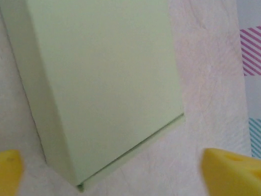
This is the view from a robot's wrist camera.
- distance from fingertips to the box at (101, 65) (cm): 4.7
